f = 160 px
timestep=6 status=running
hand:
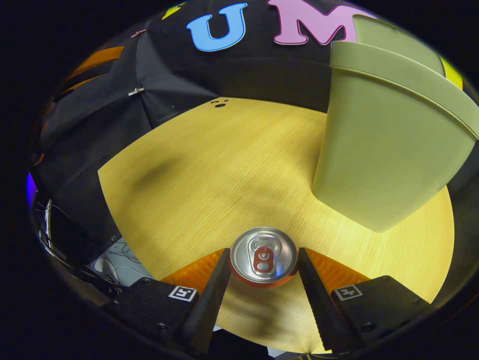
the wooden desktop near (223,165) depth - 36.3 centimeters
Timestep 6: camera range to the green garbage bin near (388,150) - 11.0 centimeters
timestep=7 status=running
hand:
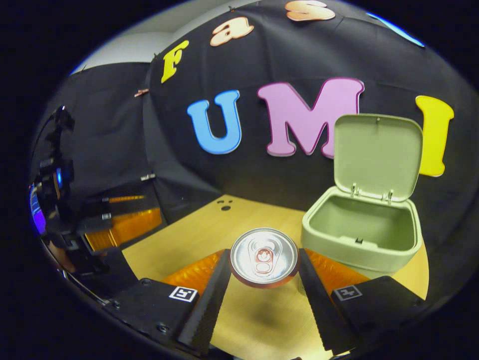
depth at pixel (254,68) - 43.4 centimeters
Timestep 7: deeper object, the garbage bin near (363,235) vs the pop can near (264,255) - The garbage bin
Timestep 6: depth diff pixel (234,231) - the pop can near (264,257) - 13.3 centimeters
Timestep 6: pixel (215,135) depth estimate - 46.7 centimeters
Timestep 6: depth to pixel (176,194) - 32.0 centimeters
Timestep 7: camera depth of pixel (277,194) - 70.7 centimeters
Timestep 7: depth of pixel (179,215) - 105.9 centimeters
